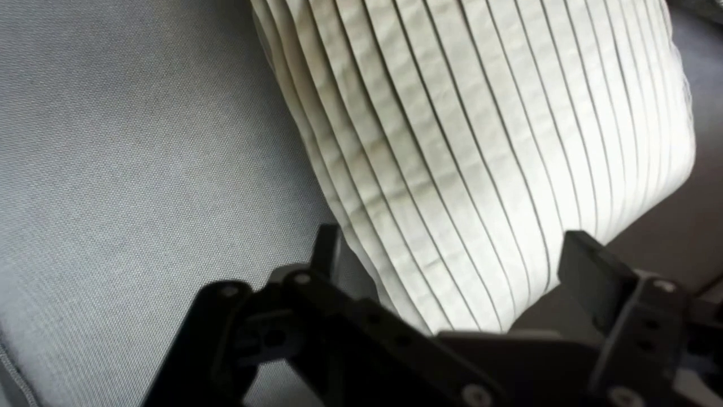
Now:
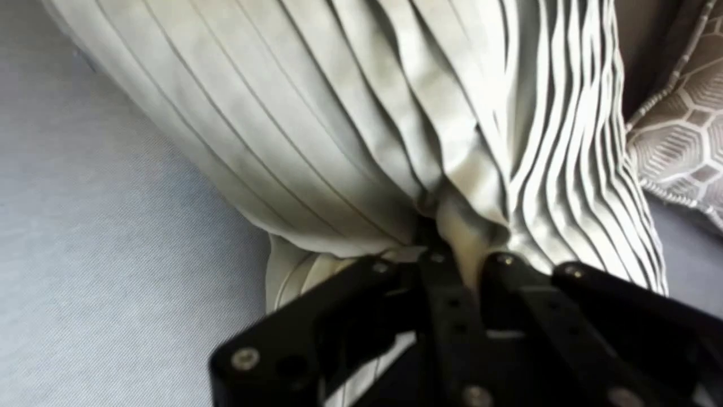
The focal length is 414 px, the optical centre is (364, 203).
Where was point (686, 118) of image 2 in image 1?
out of view
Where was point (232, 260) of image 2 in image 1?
[252, 109]
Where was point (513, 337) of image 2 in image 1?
on the gripper
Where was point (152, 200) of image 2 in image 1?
[162, 61]
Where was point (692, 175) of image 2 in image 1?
out of view
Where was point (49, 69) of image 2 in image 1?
out of view
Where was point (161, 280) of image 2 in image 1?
[190, 135]
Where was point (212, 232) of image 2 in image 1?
[226, 85]
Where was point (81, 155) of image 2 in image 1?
[81, 24]
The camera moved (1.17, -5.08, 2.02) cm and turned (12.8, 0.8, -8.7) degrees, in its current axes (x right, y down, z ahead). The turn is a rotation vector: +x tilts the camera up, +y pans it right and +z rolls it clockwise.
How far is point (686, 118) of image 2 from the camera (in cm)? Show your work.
Same point in image 1: out of view, so can't triangulate
Depth ≈ 29.3 cm
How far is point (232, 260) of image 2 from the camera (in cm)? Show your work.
Same point in image 1: (252, 109)
Lens distortion: small
Corrected for the turn = (252, 109) rotated by (-12.8, -0.8, 8.7) degrees = (257, 187)
Disparity in y = 187 - 260 = -73 px
Pixels from centre = 187 - 203 = -16 px
Depth = (focal length × move down - pixels from centre × move ahead) / disparity = (414 × (-5.08) - (-16) × 2.02) / (-73) = (-2103.12 - (-32.32)) / (-73) = -2070.8 / (-73) = 28.4 cm
